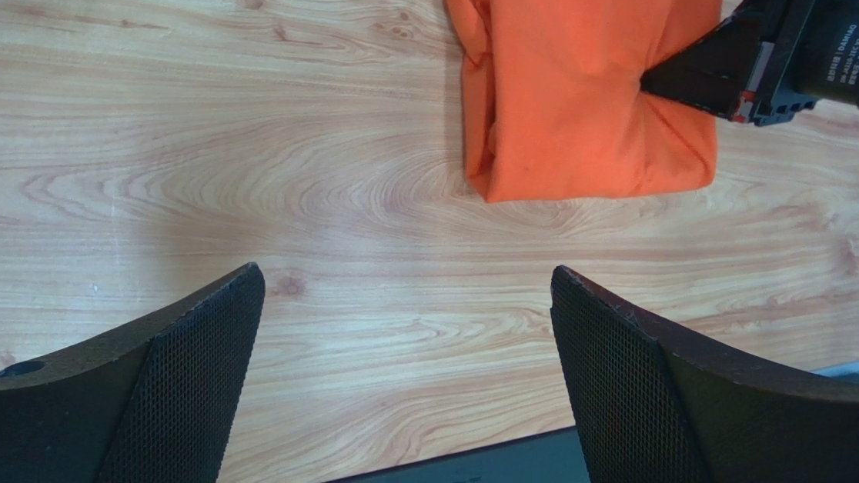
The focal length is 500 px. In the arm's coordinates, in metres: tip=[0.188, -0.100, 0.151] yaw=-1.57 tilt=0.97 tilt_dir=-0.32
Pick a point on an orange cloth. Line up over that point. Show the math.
Orange cloth: at (577, 3)
Where the gripper would land: (300, 248)
Gap right in the image ≈ 0.178 m
Gap up in the image ≈ 0.163 m
Image right, in the arm's axes = (cos(yaw), sin(yaw)) = (cos(-1.57), sin(-1.57)) = (0.001, -1.000)
Image up, in the arm's axes = (-sin(yaw), cos(yaw)) = (1.000, 0.001)
Move = gap right × image right + gap up × image up = 0.178 × (0.001, -1.000) + 0.163 × (1.000, 0.001) = (0.163, -0.178) m
Target = tip + move = (0.188, -0.100) + (0.163, -0.178) = (0.351, -0.278) m
Distance to move = √(0.163² + (-0.178)²) = 0.241 m
Already lined up (within 0.02 m)? 0.241 ≥ 0.02, so no
